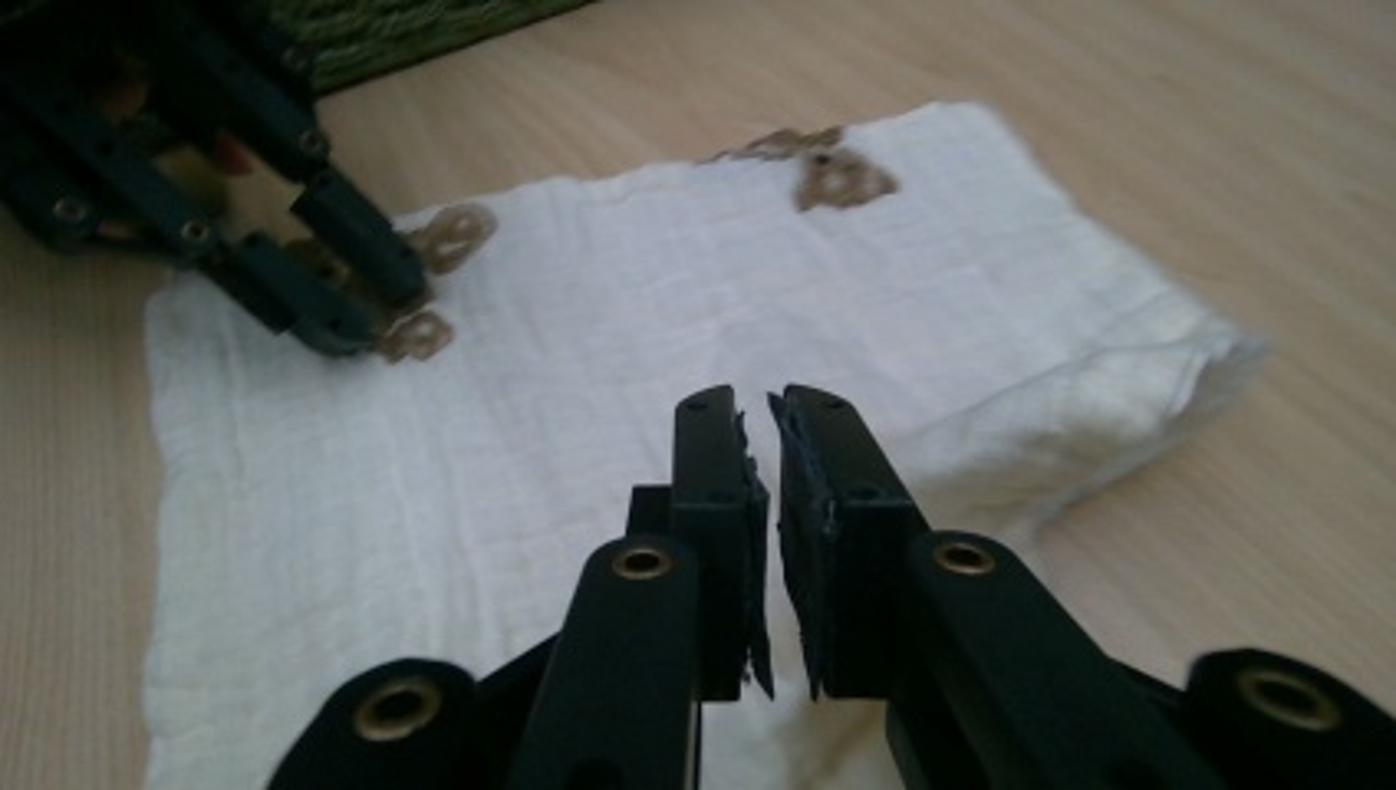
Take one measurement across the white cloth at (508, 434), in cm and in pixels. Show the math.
Physical size ≈ 27.9 cm
Opposite edges: (158, 552), (1107, 234)
Size in the image = √((1107 − 158)² + (552 − 234)²) = 1001 px
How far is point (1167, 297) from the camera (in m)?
0.203
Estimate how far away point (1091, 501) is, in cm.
17.0
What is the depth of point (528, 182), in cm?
24.8
